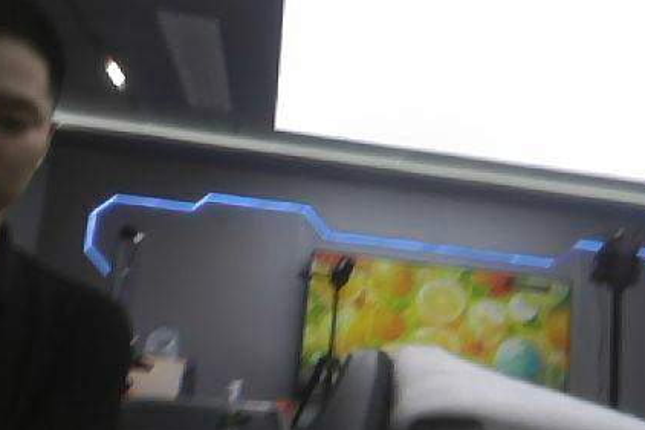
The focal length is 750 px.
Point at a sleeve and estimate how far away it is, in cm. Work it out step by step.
Pixel: (71, 424)
Opposite edges: (47, 374), (119, 399)
Size in pixels = √((119 − 47)² + (399 − 374)²) = 76 px
Physical size ≈ 7.8 cm
Depth = focal length × physical size ÷ size in pixels = 750 × 7.8 ÷ 76 = 77.0 cm
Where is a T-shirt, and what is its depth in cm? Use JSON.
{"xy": [20, 352], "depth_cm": 73.9}
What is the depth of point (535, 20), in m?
2.73
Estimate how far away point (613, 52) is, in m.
2.96
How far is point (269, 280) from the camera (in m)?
4.89
